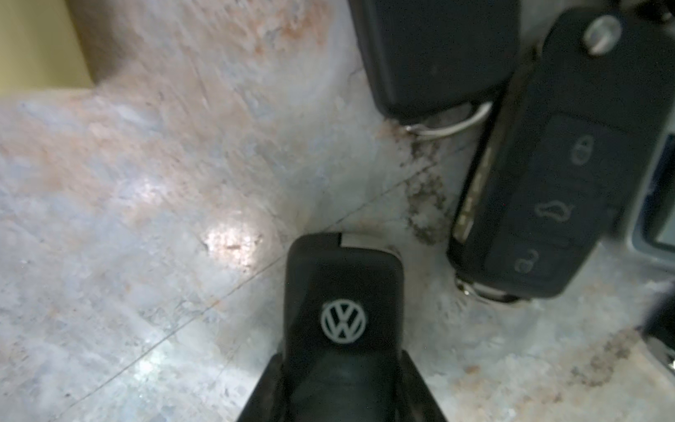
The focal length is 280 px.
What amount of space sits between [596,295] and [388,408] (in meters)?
0.079

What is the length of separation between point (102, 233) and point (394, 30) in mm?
96

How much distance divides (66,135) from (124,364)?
73mm

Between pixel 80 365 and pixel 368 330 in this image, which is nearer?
pixel 368 330

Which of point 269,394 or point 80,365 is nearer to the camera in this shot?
point 269,394

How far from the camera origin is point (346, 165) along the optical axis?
0.262 ft

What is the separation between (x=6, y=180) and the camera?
0.258 ft

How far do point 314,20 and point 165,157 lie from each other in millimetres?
53

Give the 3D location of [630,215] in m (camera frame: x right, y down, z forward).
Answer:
(0.076, 0.001, 0.072)

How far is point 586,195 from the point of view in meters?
0.067

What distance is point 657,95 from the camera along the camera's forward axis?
62mm

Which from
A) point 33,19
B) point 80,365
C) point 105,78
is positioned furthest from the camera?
point 80,365

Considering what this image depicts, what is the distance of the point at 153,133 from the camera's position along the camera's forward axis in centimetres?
7.6

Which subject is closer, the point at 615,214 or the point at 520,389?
the point at 615,214

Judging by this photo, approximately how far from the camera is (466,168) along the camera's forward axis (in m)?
0.080

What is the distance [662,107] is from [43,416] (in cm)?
20.8

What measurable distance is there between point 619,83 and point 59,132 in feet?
0.454

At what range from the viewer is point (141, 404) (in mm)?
103

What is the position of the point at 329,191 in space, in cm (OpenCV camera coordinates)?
(-0.3, -0.5, 8.2)

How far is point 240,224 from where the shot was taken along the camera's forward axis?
0.084 metres

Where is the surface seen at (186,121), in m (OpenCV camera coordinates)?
(-0.041, -0.023, 0.075)

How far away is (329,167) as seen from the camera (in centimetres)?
8.0

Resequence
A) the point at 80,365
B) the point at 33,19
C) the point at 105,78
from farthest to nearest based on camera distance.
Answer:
the point at 80,365 > the point at 105,78 > the point at 33,19
